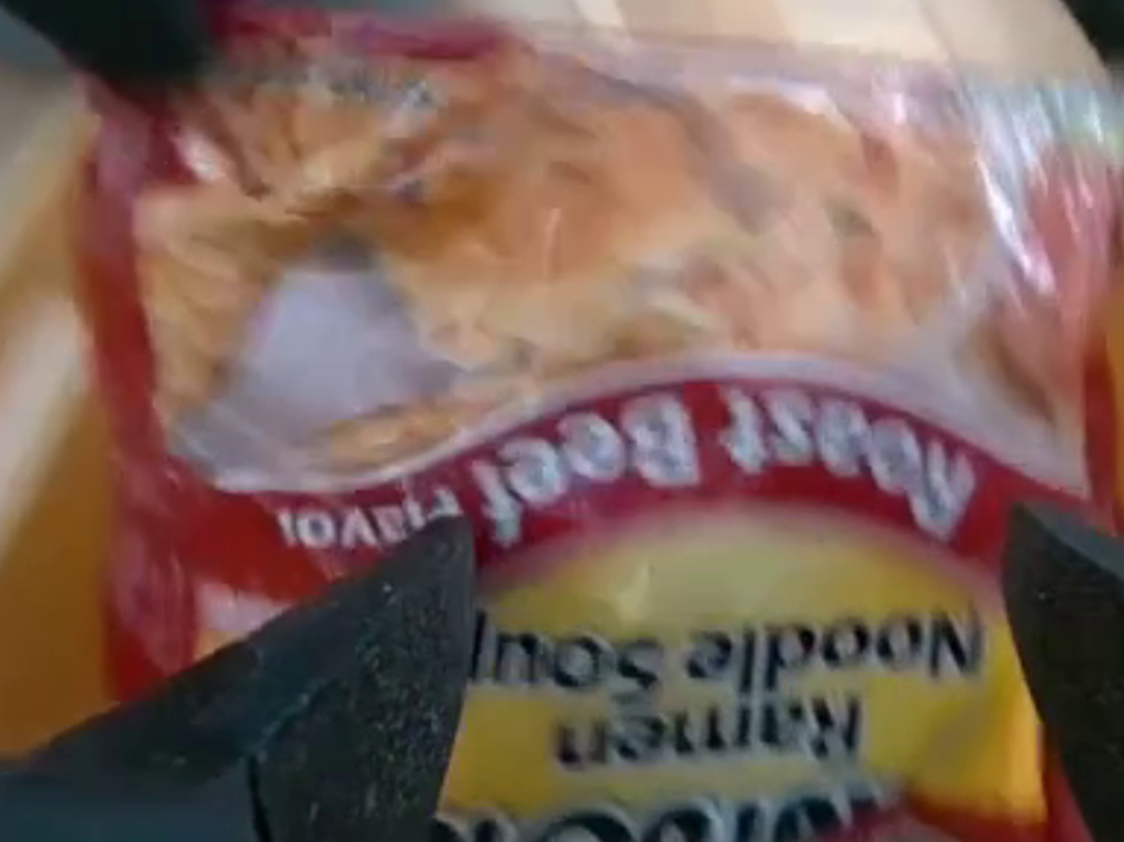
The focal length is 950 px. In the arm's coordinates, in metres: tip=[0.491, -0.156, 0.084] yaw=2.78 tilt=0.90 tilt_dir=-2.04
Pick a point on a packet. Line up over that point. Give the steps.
Packet: pixel (626, 294)
Where the gripper would land: (714, 578)
Gap right in the image ≈ -0.013 m
Gap up in the image ≈ 0.029 m
Image right, in the arm's axes = (cos(yaw), sin(yaw)) = (cos(2.78), sin(2.78)) = (-0.935, 0.354)
Image up, in the arm's axes = (-sin(yaw), cos(yaw)) = (-0.354, -0.935)
Move = gap right × image right + gap up × image up = -0.013 × (-0.935, 0.354) + 0.029 × (-0.354, -0.935) = (0.002, -0.032) m
Goal = tip + move = (0.491, -0.156) + (0.002, -0.032) = (0.493, -0.188) m
Distance to move = √(0.002² + (-0.032)²) = 0.032 m
Lined up before moving (within 0.02 m)? 0.032 ≥ 0.02, so no
